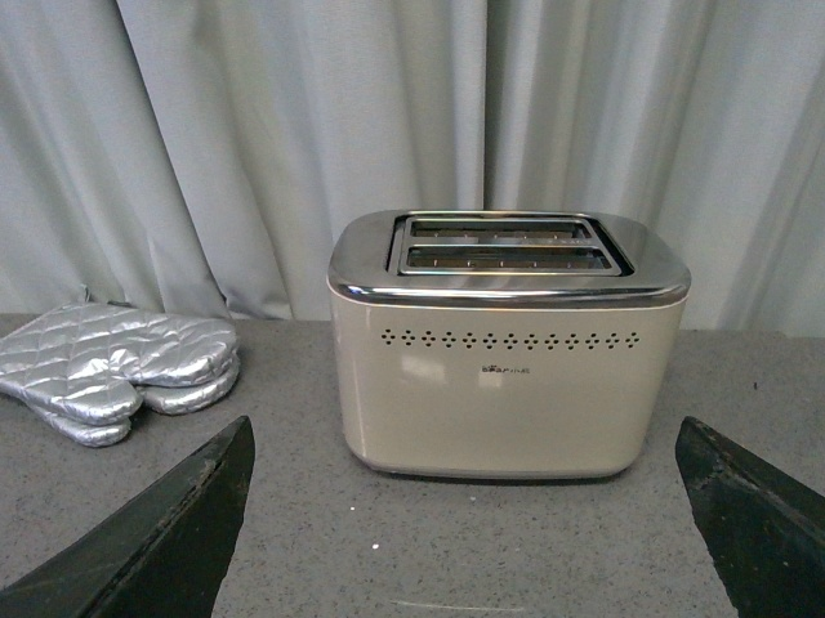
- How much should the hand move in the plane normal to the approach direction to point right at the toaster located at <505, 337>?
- Move the gripper 5.2 cm right and 11.1 cm down.
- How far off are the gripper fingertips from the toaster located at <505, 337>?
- I estimate 24.0 cm.
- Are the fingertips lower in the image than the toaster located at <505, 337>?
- Yes.
